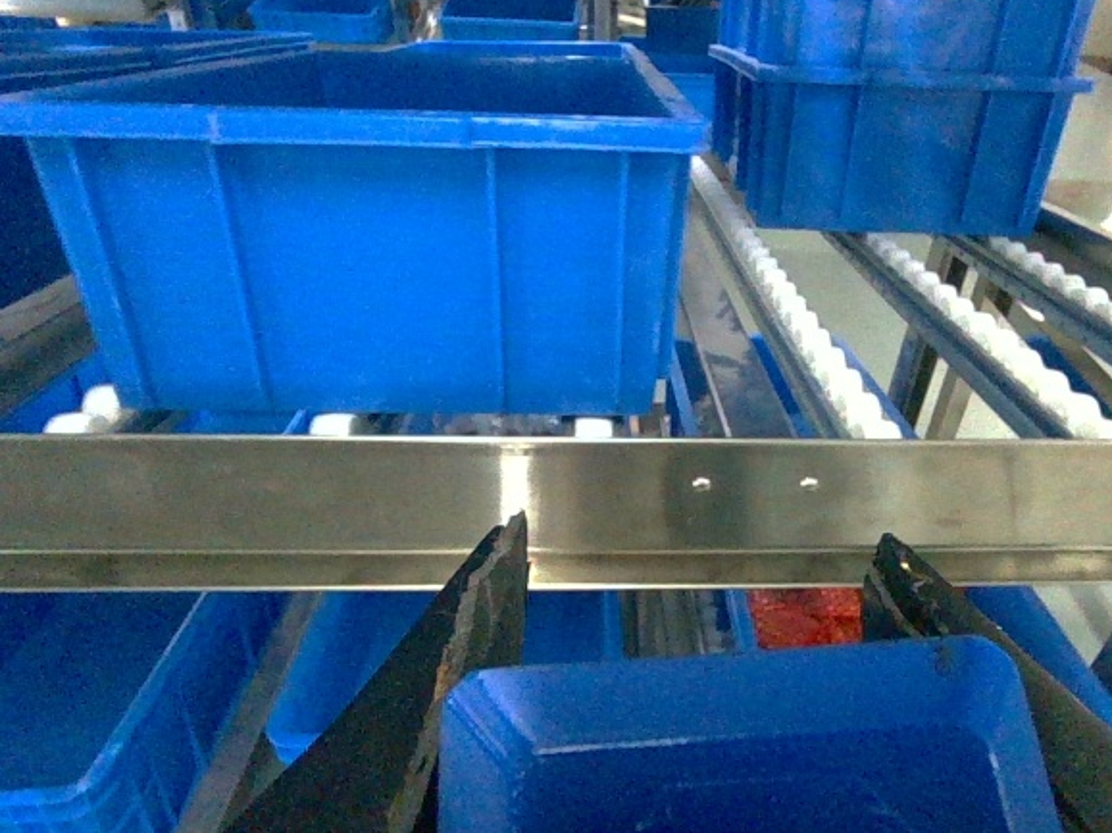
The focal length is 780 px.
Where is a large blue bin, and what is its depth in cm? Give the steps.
Location: (909, 735)
Edges: (443, 735), (1034, 735)
Span in the image = 1034 - 443 = 591 px
Actual span ≈ 4.6 cm
Depth = focal length * actual span / span in the image = 780 * 4.6 / 591 = 6.1 cm
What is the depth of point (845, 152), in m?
0.82
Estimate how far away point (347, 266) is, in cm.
39.7
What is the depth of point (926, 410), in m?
1.37
